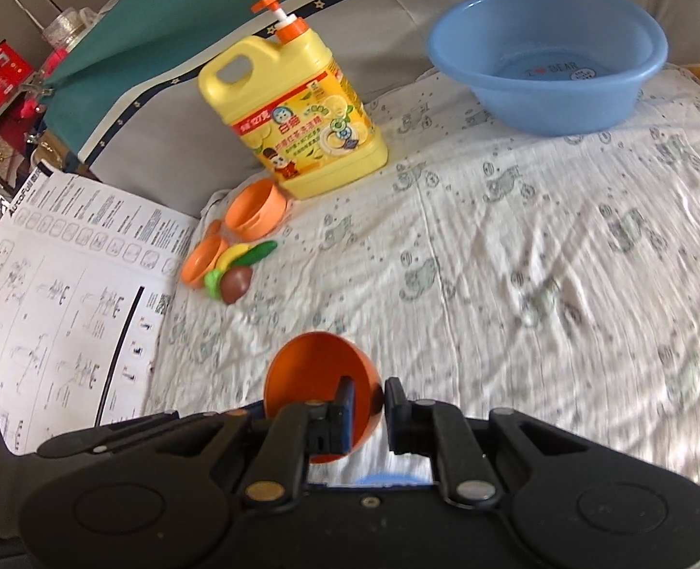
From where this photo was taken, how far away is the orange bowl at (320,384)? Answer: 15.7 cm
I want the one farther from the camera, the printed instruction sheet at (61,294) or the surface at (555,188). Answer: The printed instruction sheet at (61,294)
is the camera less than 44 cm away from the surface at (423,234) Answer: Yes
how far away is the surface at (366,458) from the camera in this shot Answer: 25.1 cm
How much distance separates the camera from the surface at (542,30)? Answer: 34.5 cm
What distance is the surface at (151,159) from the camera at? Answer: 62.2 cm
